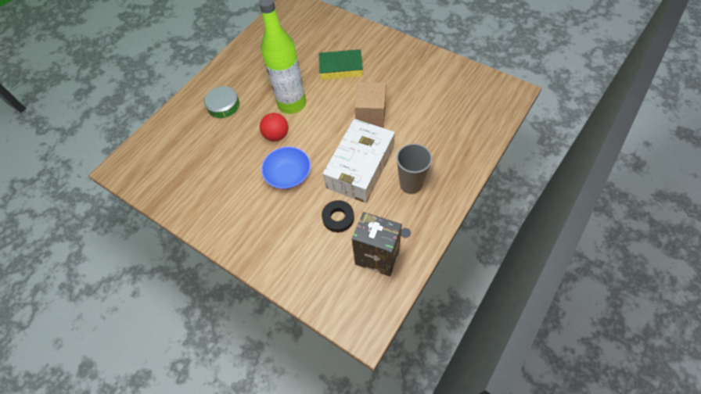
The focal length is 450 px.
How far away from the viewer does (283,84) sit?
3.444 ft

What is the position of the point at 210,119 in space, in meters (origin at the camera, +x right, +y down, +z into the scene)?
(-0.358, -0.199, 1.150)

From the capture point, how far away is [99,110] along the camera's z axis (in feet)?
6.806

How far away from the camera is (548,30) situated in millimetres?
2167

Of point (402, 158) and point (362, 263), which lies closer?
point (362, 263)

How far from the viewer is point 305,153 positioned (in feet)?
3.424

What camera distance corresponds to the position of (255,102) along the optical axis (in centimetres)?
117.0

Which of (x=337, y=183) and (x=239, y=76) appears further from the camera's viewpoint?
(x=239, y=76)

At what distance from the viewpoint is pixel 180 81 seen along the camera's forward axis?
2.136 meters

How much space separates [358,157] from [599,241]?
43.90 inches

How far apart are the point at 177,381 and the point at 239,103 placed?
3.089 feet

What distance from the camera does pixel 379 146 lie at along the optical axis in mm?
998

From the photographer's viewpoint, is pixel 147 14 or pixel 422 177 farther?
pixel 147 14

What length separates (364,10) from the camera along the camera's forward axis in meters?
2.312

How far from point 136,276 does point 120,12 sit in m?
1.563

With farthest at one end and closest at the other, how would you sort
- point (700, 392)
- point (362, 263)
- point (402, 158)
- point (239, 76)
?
1. point (700, 392)
2. point (239, 76)
3. point (402, 158)
4. point (362, 263)

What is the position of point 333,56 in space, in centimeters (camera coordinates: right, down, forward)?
(-4.5, -37.4, 119.5)

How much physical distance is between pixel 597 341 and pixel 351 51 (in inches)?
47.11

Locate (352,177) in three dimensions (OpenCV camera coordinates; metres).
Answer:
(0.004, -0.041, 0.962)

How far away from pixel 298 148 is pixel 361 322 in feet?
1.389

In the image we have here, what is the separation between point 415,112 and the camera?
1124 mm

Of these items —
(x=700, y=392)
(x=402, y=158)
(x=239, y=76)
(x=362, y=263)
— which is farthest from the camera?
(x=700, y=392)

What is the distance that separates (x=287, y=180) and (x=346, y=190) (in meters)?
0.147
